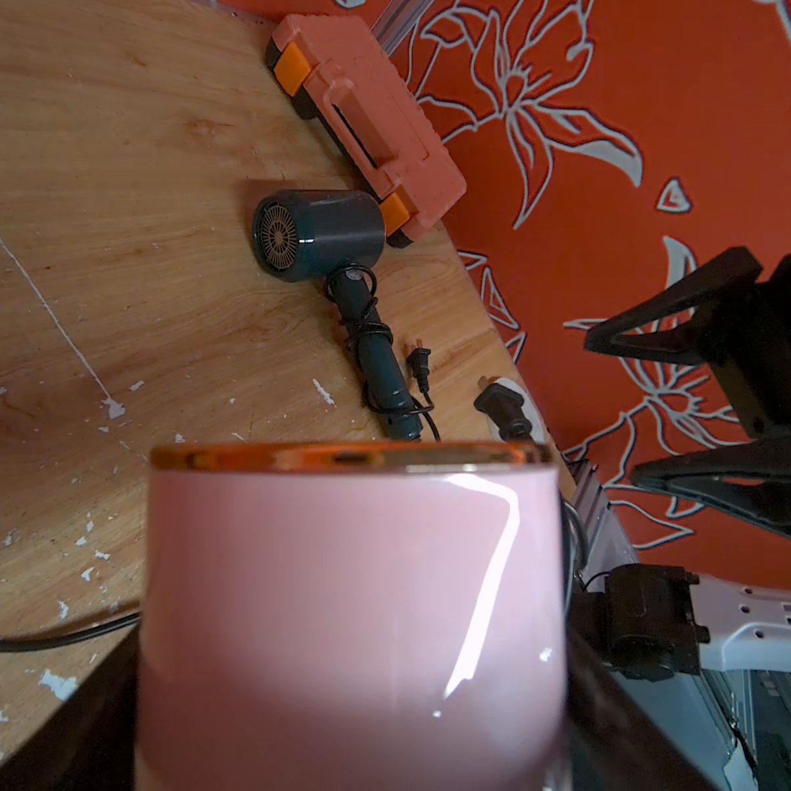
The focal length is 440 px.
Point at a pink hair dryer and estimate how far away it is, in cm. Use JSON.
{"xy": [317, 558], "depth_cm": 5.8}
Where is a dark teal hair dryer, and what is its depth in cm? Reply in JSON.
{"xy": [317, 229], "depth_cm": 37.5}
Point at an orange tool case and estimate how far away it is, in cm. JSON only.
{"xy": [330, 64], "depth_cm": 50.7}
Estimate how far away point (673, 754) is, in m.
0.07
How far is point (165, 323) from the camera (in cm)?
32.4
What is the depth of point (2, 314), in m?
0.26
